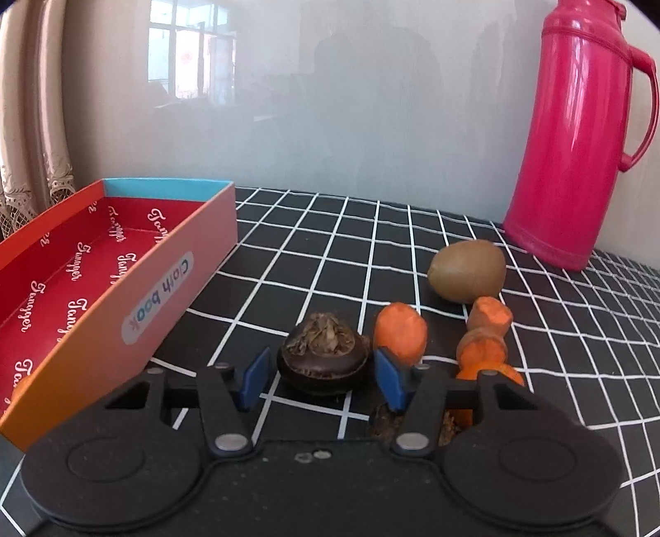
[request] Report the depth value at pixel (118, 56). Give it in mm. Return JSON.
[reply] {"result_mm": 337}
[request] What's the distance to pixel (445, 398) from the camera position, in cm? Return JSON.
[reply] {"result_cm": 7.2}
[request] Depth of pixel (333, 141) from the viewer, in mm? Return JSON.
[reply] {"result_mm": 386}
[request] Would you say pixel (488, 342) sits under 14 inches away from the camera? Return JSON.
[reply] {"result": true}
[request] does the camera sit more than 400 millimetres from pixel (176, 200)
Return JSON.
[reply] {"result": false}
